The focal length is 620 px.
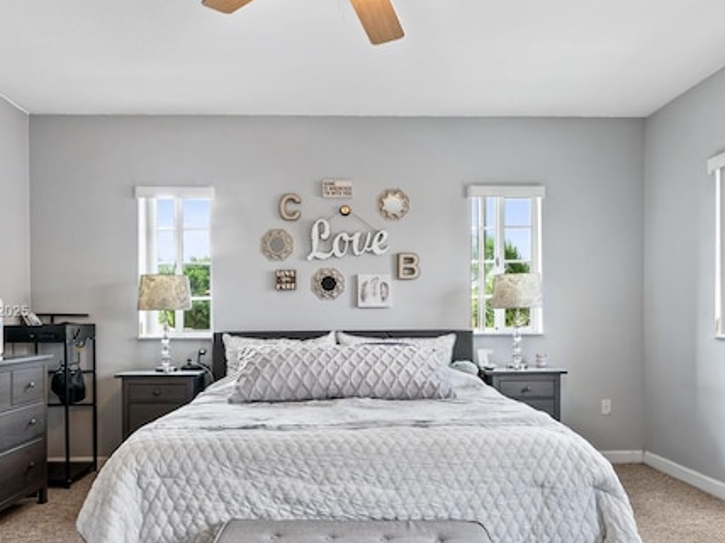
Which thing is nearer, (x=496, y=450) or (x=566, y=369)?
(x=496, y=450)

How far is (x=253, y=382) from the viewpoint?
3.15m

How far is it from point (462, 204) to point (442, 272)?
0.52 meters

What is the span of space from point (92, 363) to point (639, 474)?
12.9 feet

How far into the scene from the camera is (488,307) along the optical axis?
15.2 ft

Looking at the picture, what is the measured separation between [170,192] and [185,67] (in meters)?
1.09

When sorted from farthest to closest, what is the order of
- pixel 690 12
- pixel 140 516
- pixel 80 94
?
pixel 80 94
pixel 690 12
pixel 140 516

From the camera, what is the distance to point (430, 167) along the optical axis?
4591 mm

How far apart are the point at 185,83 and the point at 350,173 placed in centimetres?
128

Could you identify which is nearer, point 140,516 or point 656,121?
point 140,516

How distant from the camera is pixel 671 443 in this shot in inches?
167

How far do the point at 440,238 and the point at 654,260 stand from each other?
5.08 ft

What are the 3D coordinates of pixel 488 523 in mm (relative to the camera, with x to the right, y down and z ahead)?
(439, 884, 2115)

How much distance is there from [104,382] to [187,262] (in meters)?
1.06

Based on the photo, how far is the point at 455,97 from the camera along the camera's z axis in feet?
13.9

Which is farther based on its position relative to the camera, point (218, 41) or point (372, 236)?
point (372, 236)

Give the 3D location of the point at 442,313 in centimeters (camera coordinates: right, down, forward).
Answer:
(58, 31, 452)

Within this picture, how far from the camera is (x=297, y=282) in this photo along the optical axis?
4.48 metres

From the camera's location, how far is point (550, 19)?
10.3 ft

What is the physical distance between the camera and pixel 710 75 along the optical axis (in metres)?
3.87

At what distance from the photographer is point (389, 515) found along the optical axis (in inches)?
83.5

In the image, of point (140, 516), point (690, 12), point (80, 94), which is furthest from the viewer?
point (80, 94)

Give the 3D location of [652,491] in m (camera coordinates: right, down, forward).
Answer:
(1.81, 1.37, 3.79)
